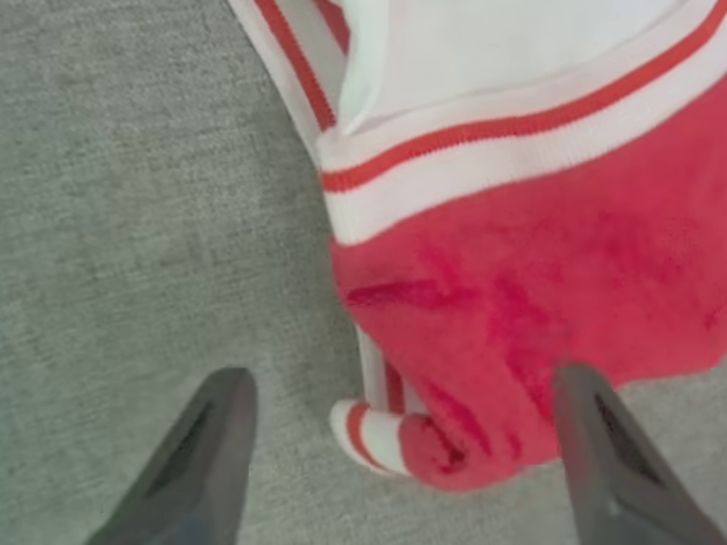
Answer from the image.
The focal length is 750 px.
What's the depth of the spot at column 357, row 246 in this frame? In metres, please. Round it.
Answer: 0.15 m from the camera.
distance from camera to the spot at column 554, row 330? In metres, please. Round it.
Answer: Looks like 0.16 m.
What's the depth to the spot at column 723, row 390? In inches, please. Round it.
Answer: About 8 in.
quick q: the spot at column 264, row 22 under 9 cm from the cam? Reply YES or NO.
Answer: NO.
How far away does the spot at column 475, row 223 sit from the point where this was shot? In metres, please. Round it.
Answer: Depth: 0.15 m.
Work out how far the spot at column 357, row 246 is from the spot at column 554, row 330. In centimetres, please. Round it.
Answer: About 5 cm, straight-line.
